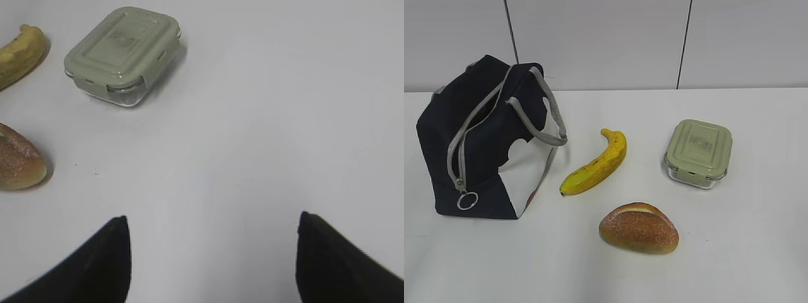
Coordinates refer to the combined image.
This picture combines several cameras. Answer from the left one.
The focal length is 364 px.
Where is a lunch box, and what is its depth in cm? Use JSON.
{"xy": [122, 54], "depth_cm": 43.4}
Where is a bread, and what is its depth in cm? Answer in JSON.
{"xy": [7, 156], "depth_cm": 36.0}
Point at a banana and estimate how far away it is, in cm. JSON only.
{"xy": [10, 60], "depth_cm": 47.5}
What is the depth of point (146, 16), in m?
0.473
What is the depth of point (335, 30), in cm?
53.7
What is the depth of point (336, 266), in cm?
8.9
